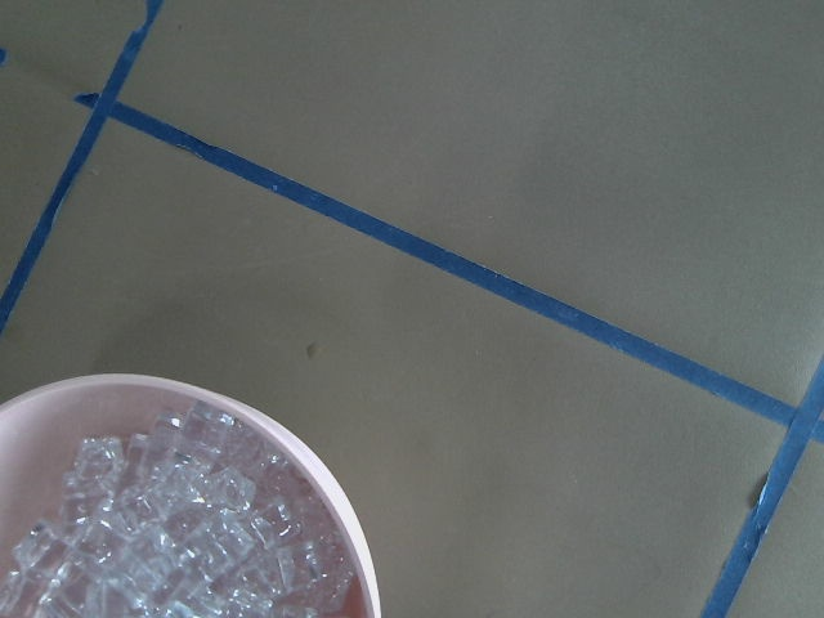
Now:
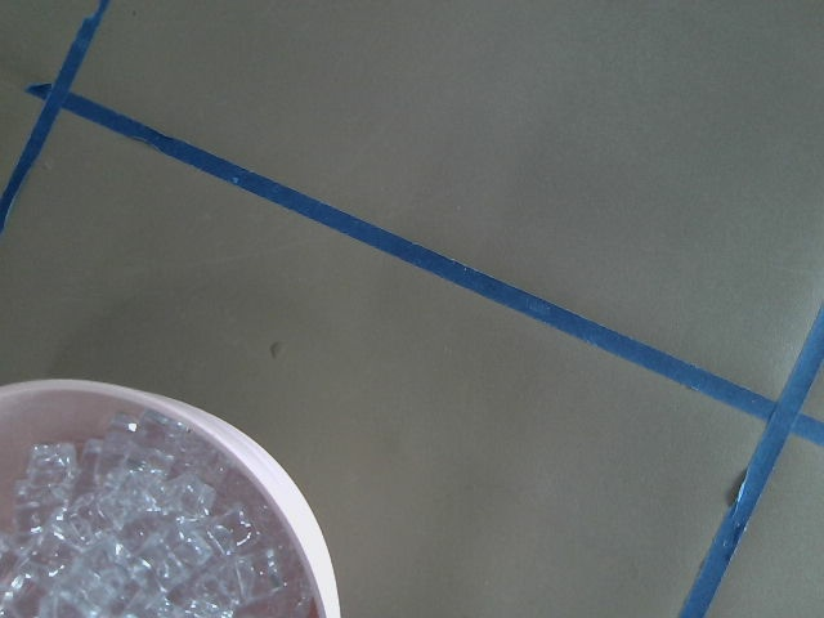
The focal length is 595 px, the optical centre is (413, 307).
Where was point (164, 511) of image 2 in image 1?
[207, 503]
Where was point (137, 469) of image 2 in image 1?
[182, 462]
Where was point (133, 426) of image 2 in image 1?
[176, 422]
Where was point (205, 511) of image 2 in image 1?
[246, 504]
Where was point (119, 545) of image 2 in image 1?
[163, 535]
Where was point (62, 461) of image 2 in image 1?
[109, 454]
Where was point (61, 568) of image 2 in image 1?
[108, 556]
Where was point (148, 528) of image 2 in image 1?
[191, 520]
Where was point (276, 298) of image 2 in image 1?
[313, 301]
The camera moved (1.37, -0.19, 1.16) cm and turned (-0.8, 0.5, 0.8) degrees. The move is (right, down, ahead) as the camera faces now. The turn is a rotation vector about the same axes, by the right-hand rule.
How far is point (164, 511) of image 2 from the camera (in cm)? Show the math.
In image 1: (207, 503)
Lens distortion: small
Corrected for the turn = (207, 503) rotated by (0.8, -0.5, -0.8) degrees = (205, 497)
Disparity in x = 205 - 164 = 41 px
Pixels from centre = 205 - 413 = -208 px
Depth = (focal length × move right - pixels from centre × move ahead) / disparity = (595 × 1.37 - (-208) × 1.16) / 41 = (815.15 - (-241.28)) / 41 = 1056.43 / 41 = 25.8 cm
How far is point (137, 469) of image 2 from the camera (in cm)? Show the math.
In image 1: (182, 462)
Lens distortion: small
Corrected for the turn = (182, 462) rotated by (0.8, -0.5, -0.8) degrees = (179, 457)
Disparity in x = 179 - 137 = 42 px
Pixels from centre = 179 - 413 = -234 px
Depth = (focal length × move right - pixels from centre × move ahead) / disparity = (595 × 1.37 - (-234) × 1.16) / 42 = (815.15 - (-271.44)) / 42 = 1086.59 / 42 = 25.9 cm
